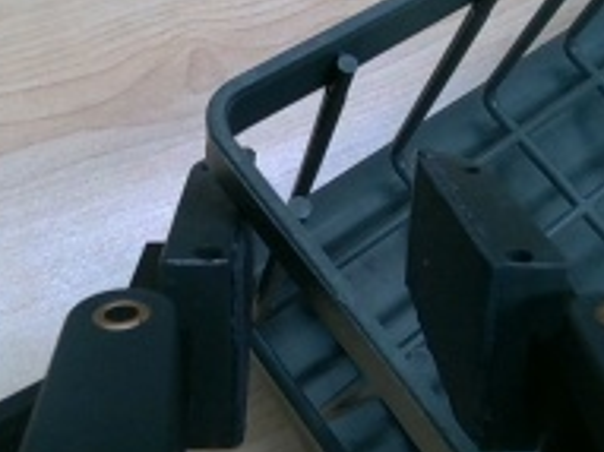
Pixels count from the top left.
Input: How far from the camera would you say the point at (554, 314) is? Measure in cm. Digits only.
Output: 7.7
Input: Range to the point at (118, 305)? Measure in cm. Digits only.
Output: 7.2
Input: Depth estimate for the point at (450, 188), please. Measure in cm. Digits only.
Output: 9.2
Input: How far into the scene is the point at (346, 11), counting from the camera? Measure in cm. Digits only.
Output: 21.3
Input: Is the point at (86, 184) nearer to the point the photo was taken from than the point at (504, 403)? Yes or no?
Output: no
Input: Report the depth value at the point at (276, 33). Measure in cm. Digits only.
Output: 20.6
